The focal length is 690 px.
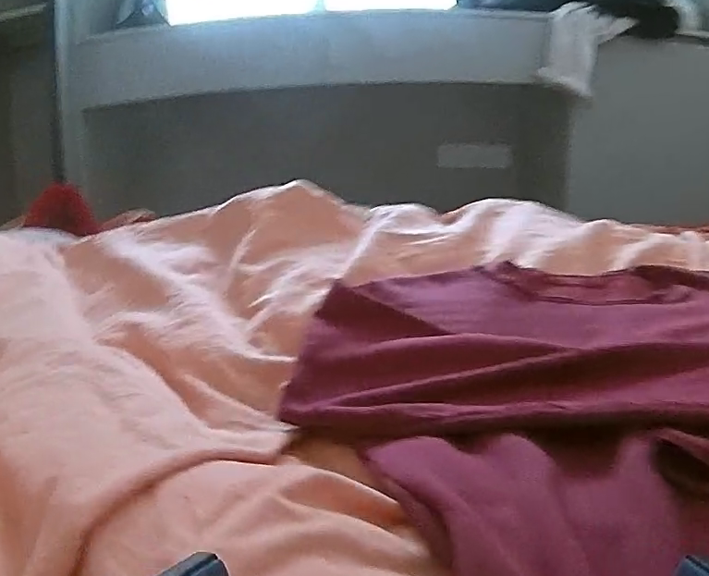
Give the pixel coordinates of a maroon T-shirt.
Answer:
(629, 401)

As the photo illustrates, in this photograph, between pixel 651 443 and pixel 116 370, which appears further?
pixel 116 370

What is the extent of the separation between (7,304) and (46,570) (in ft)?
1.492

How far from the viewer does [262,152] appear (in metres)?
2.399

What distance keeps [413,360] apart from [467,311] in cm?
10.3

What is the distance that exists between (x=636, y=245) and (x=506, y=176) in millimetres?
1787

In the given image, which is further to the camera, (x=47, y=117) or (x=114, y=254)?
(x=47, y=117)

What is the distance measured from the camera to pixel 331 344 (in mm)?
471

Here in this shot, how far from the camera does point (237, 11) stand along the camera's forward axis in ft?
8.058

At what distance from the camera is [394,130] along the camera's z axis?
2.400 m

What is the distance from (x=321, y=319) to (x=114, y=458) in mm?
260

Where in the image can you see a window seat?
[334,50]

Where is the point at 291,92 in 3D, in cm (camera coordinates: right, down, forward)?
(-22.9, -67.9, 234.7)

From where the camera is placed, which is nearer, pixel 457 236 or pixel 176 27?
pixel 457 236

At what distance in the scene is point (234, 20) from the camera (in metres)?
1.813

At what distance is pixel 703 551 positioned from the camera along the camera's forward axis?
212 millimetres

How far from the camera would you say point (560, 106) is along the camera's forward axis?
1.924 meters

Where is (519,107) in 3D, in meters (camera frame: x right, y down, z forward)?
(0.555, -0.645, 2.338)

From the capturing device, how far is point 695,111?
6.047ft
